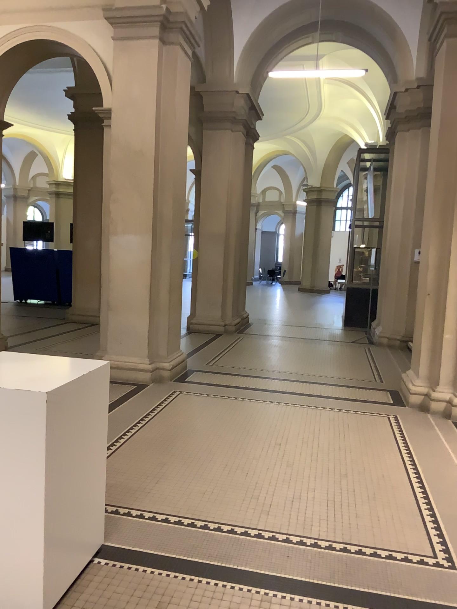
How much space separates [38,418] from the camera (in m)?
2.01

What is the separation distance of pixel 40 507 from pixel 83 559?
1.99ft

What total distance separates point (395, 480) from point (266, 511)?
3.59 feet

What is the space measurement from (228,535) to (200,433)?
1.56 metres

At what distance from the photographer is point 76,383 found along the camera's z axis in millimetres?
2268

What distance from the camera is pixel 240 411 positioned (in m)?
4.97

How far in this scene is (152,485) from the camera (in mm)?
3352

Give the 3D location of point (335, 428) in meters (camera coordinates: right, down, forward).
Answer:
(0.98, 1.19, 4.62)

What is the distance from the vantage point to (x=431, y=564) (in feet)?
8.69

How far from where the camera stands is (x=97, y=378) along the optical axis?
2.49 m

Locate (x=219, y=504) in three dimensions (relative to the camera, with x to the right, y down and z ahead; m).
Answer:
(-0.05, 1.28, 3.15)

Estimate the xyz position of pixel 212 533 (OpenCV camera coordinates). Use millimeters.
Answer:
(-88, 1313, 2834)

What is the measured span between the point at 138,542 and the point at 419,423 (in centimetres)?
313

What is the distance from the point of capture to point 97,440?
2498 millimetres

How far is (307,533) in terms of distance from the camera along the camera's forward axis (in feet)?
9.44

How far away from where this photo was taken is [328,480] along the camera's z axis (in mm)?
3564
